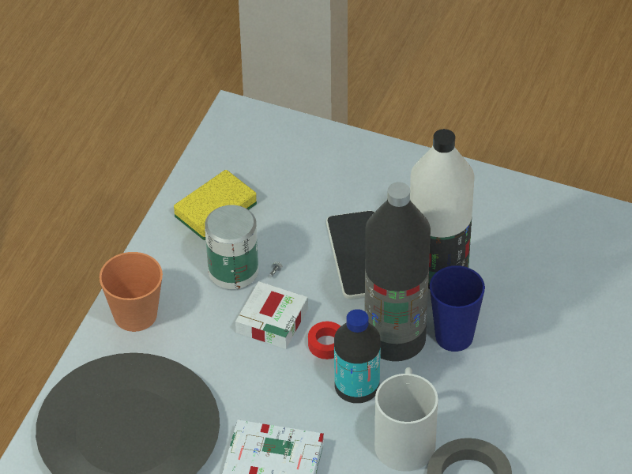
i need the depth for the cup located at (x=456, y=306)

3.13 meters.

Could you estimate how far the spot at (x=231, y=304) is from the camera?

3.19 meters.

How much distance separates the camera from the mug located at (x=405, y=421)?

3.04 meters.

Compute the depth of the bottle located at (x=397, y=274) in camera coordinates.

2.97 meters.

